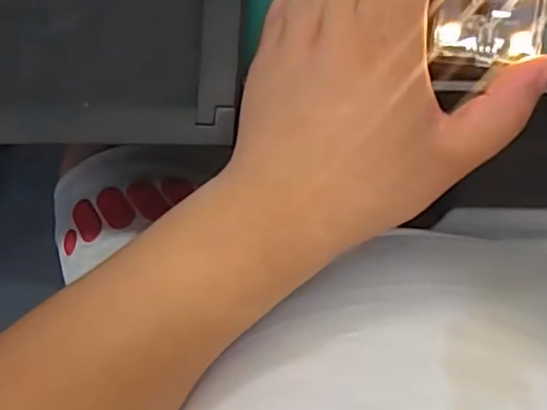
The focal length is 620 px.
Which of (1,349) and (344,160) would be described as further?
(1,349)

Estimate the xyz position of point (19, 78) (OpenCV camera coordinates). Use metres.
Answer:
(-0.133, -0.066, 0.309)

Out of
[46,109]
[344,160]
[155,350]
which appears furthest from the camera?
[46,109]

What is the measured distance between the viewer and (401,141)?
25.1cm

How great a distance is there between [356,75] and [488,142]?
0.064 m

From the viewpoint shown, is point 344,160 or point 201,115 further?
point 201,115

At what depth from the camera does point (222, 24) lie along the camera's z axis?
0.289 m

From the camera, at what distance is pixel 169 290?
10.47 inches

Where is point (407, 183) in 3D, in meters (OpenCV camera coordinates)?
(0.053, -0.009, 0.260)

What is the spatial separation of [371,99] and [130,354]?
15.4 centimetres

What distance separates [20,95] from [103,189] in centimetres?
25.3

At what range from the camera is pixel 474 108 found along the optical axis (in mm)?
262

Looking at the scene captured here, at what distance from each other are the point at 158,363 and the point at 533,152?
43.9cm

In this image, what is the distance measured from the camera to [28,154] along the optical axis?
3.803 feet

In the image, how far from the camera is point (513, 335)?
29.6cm

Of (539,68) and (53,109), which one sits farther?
(53,109)

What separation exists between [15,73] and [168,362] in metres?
0.167

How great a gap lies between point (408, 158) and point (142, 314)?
0.433 ft

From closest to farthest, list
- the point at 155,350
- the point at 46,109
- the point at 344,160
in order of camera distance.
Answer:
the point at 344,160, the point at 155,350, the point at 46,109

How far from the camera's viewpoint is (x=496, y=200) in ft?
1.995

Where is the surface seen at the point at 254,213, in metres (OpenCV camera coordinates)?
(-0.009, 0.003, 0.259)

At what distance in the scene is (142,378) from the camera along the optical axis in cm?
28.7

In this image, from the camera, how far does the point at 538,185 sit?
0.595 meters
